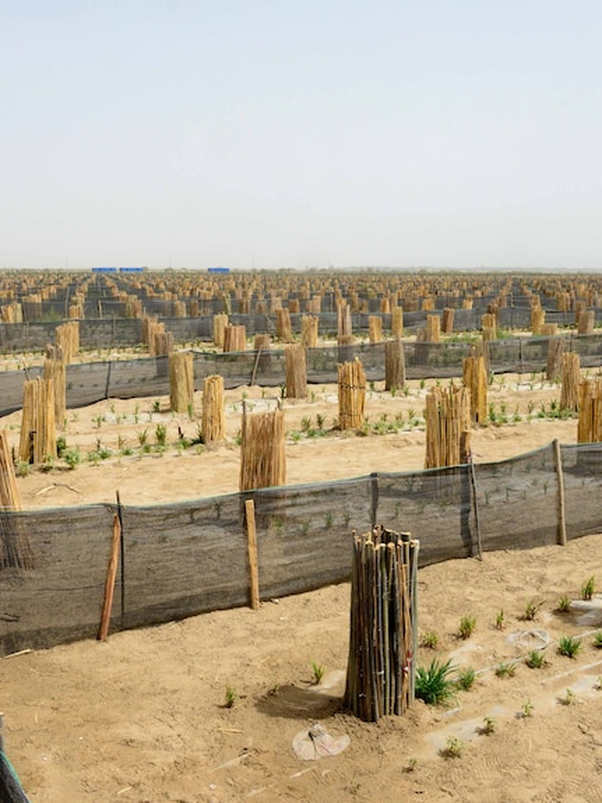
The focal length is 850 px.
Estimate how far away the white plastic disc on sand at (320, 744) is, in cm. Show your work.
Edge pixels: (292, 750), (349, 737)
Real span ≈ 32.4 cm
Span in pixels = √((349 − 292)² + (750 − 737)²) = 58 px
Distance = focal length × real span / span in pixels = 850 × 32.4 / 58 = 474.8 cm
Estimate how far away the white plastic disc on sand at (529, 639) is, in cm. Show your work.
Edge pixels: (507, 640), (550, 638)
Real span ≈ 31.2 cm
Span in pixels = √((550 − 507)² + (640 − 638)²) = 43 px
Distance = focal length × real span / span in pixels = 850 × 31.2 / 43 = 616.7 cm
